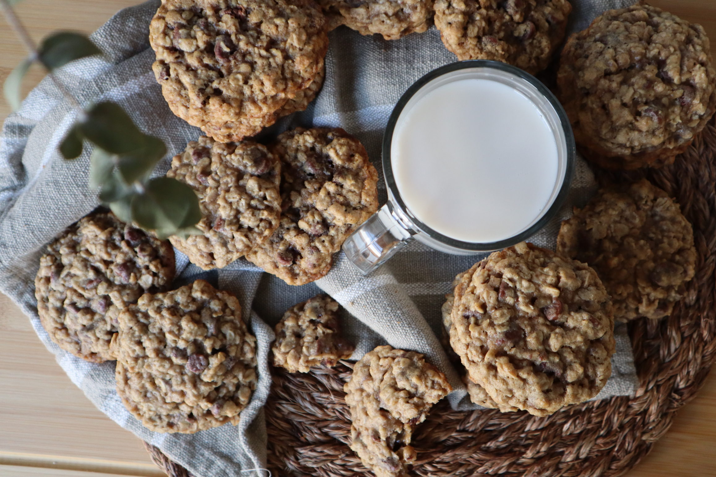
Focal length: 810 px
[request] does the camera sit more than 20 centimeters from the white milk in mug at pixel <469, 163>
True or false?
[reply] true
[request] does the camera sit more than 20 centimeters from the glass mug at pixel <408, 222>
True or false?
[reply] true
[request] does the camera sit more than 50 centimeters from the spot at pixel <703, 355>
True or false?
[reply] false
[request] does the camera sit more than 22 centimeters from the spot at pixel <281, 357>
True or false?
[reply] true
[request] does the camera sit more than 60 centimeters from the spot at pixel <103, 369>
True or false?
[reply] false
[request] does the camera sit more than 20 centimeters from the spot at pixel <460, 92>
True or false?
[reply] true
